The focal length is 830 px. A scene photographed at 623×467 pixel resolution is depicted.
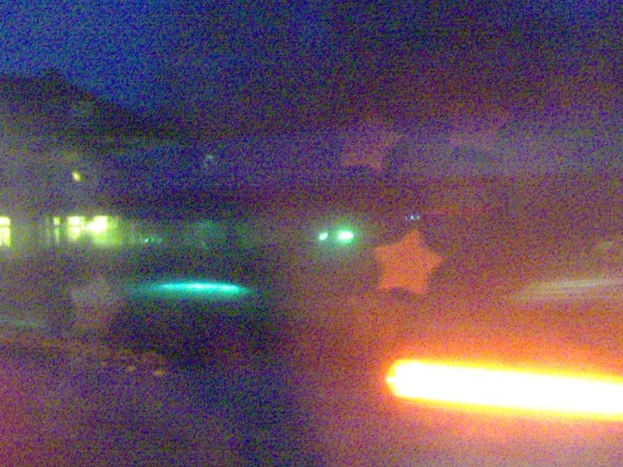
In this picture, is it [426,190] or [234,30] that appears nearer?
[426,190]

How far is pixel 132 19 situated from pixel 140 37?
0.06 m

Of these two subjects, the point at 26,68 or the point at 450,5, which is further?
the point at 26,68

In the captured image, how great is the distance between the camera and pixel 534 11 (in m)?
2.07

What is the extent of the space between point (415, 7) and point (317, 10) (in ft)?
1.14

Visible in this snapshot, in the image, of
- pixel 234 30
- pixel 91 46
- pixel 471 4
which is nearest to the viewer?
pixel 471 4

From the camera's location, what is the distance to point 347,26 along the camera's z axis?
2.29 m

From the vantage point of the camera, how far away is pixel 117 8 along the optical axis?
7.91 feet

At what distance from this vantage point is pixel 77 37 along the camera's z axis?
8.13ft

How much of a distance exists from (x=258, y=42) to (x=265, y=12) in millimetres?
256

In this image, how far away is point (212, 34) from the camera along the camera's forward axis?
2494mm

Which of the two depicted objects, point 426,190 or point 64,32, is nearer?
point 426,190

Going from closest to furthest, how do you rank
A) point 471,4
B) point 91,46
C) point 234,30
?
point 471,4, point 91,46, point 234,30

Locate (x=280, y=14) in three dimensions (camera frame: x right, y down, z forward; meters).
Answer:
(-0.09, -0.58, 2.31)

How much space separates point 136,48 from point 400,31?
775 millimetres

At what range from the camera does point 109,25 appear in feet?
7.74

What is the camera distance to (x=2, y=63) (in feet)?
8.14

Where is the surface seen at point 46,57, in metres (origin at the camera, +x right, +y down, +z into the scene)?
(-0.81, -0.53, 2.44)

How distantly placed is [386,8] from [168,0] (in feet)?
2.29

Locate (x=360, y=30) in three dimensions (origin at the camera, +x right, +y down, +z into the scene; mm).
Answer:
(122, -538, 2338)

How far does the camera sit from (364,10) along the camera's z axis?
2.26 metres

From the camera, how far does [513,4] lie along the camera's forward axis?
208 centimetres

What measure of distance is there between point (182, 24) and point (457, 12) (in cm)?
76
